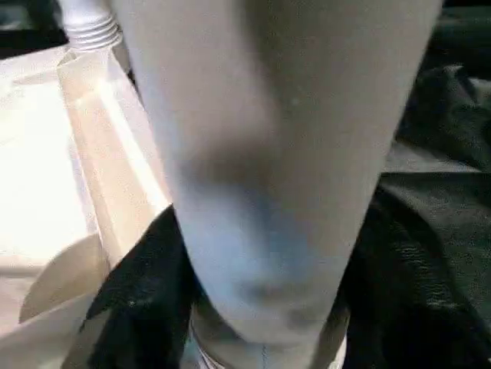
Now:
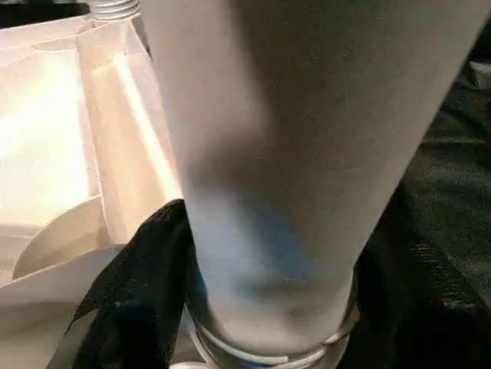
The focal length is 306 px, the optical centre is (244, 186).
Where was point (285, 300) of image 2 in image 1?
moved
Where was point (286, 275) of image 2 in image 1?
moved
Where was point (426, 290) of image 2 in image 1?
on the gripper
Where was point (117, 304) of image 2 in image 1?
on the gripper
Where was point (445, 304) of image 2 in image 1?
on the gripper
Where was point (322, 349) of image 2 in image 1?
out of view
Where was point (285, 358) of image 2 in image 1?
out of view
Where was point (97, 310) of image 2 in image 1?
on the gripper
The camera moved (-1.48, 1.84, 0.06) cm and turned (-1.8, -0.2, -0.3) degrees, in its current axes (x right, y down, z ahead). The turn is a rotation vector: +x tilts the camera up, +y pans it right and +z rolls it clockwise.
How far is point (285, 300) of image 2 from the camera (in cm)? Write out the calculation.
In image 1: it moved, so can't triangulate
Depth ≈ 6.9 cm
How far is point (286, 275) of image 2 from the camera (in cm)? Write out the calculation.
In image 1: it moved, so can't triangulate
Depth ≈ 6.3 cm
